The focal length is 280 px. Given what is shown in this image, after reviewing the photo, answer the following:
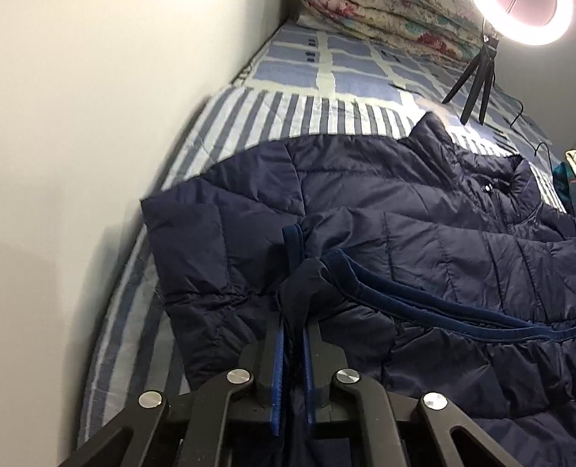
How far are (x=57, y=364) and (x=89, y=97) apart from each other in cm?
17.6

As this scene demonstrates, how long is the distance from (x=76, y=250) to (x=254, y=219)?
0.411ft

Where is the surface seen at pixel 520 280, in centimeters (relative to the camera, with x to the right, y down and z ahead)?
(20.5, 3.8, 18.8)

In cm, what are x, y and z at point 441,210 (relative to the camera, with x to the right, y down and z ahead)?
(13.7, -2.2, 22.9)

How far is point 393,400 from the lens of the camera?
65 mm

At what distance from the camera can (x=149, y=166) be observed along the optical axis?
238 mm

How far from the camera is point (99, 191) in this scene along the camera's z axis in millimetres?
172

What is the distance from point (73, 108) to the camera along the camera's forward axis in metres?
0.122

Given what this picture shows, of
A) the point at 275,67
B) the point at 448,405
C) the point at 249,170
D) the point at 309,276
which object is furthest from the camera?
the point at 275,67

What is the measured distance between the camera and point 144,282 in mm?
183

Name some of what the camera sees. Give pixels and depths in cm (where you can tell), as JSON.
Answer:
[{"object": "navy quilted jacket", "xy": [426, 244], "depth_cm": 19.3}, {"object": "striped bed", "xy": [179, 152]}, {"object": "folded floral quilt", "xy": [386, 9]}]

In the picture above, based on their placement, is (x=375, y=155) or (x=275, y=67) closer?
(x=375, y=155)

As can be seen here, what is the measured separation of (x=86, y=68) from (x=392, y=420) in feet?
0.717

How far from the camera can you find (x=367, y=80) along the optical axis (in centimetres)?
54.2

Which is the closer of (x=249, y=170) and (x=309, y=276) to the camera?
(x=309, y=276)

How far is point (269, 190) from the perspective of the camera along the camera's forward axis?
0.224 meters

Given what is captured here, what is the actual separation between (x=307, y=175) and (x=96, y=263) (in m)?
0.186

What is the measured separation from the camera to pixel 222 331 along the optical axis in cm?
13.8
